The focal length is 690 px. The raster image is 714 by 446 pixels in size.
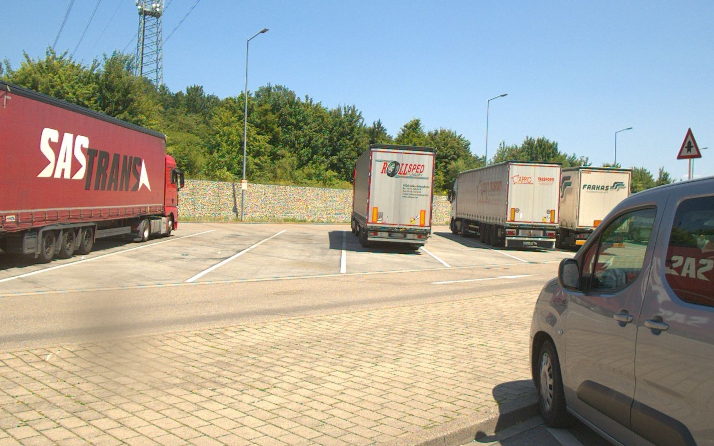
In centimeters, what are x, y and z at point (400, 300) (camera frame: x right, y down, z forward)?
(78, 134, 1238)

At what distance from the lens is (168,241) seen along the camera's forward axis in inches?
1066

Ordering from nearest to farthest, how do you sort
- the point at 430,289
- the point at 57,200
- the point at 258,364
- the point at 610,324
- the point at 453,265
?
the point at 610,324
the point at 258,364
the point at 430,289
the point at 57,200
the point at 453,265

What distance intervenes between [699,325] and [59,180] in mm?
17435

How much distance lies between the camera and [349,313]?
31.7 feet

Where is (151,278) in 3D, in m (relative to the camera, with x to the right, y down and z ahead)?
(-4.71, 1.22, 15.77)

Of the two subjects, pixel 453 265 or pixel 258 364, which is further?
pixel 453 265

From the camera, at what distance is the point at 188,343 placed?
288 inches

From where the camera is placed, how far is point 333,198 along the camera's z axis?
55.3 metres

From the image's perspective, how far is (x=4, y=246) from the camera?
17.7 meters

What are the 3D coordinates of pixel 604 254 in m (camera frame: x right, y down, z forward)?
(1.71, 0.20, 4.74)

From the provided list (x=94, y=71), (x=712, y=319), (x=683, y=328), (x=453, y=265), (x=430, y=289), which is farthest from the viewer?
(x=94, y=71)

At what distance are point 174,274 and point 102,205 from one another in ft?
19.4

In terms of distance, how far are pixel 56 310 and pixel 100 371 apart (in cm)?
499

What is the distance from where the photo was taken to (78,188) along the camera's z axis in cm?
1910

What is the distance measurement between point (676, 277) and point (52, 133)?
16.8 meters

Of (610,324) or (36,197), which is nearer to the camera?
(610,324)

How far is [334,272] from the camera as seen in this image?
744 inches

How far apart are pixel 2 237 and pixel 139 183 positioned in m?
8.58

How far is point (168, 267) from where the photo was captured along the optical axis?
18198 mm

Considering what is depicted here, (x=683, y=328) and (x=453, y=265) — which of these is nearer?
(x=683, y=328)

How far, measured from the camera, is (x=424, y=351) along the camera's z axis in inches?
289

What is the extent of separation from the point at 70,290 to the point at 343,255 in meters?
12.2
